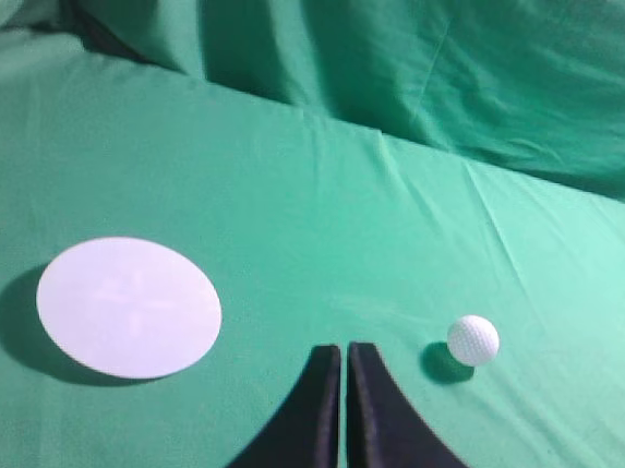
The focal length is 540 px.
If the gripper and the white dimpled ball were listed in the camera's left-to-right order, would the white dimpled ball come last?
=> yes
Seen from the wrist camera, if the gripper carried a box over to the white dimpled ball, which way would the gripper move, right or left?
=> right
